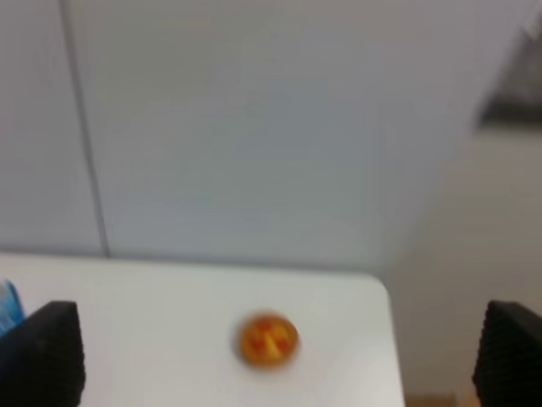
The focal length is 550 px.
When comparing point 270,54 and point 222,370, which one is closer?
point 270,54

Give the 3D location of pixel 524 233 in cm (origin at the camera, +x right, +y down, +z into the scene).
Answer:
(41.8, 4.9, 92.0)

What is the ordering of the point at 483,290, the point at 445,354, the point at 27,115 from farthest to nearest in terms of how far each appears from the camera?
the point at 445,354 → the point at 483,290 → the point at 27,115

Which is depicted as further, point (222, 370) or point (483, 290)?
point (483, 290)

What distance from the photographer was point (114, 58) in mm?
505

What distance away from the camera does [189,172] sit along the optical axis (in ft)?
2.04

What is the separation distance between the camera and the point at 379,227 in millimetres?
697

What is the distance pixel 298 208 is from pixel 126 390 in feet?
0.95

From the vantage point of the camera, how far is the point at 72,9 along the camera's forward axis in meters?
0.47

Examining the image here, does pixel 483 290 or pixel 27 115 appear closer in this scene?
pixel 27 115

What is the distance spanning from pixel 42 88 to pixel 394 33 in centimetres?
33.4

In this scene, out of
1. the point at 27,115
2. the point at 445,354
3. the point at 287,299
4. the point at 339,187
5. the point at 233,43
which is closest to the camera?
the point at 233,43

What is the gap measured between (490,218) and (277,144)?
47.1 cm

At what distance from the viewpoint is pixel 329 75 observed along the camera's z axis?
51.4 cm

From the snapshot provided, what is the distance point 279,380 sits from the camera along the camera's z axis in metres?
0.65

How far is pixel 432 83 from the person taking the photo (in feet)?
1.71

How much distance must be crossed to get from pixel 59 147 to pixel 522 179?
64.7 cm

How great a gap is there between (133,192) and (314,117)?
0.24m

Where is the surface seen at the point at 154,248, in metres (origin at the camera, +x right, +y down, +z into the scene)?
(-0.157, 0.061, 0.741)

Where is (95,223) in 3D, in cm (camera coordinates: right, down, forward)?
(-22.3, 2.5, 69.8)

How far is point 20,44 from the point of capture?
1.624ft

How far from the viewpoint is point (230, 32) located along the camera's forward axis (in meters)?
0.48

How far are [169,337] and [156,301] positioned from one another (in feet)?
0.19
